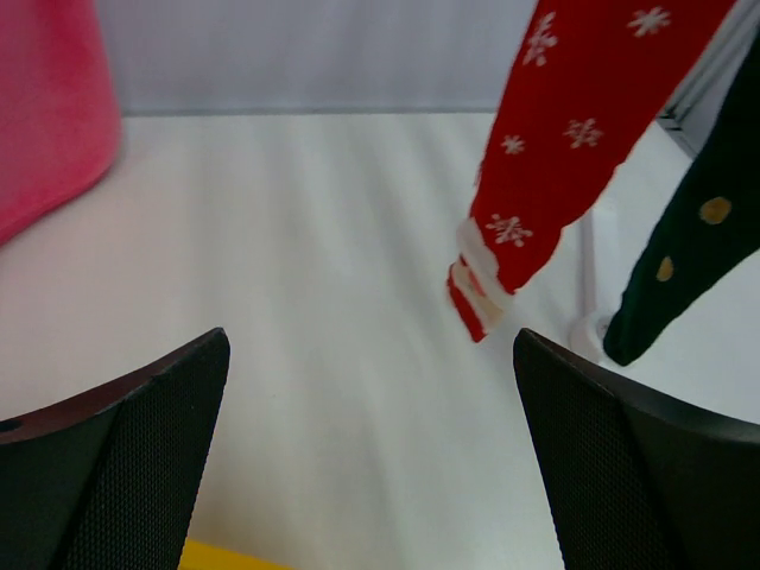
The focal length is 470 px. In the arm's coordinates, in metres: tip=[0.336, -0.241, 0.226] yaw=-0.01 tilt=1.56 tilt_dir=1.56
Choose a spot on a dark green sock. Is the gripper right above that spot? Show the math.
Dark green sock: at (705, 232)
Going straight down, the gripper lands at: (322, 508)
Gap right in the picture ≈ 0.203 m
Gap up in the picture ≈ 0.114 m
Picture right, in the arm's axes = (cos(yaw), sin(yaw)) = (cos(-0.01), sin(-0.01)) = (1.000, -0.010)
Picture up, in the arm's axes = (-sin(yaw), cos(yaw)) = (0.010, 1.000)
Move = gap right · picture right + gap up · picture up = 0.203 · (1.000, -0.010) + 0.114 · (0.010, 1.000) = (0.204, 0.112) m
Goal = tip + move = (0.336, -0.241) + (0.204, 0.112) = (0.540, -0.129) m
Distance to move = √(0.204² + 0.112²) = 0.233 m
Lined up (within 0.02 m)? 0.233 ≥ 0.02, so no
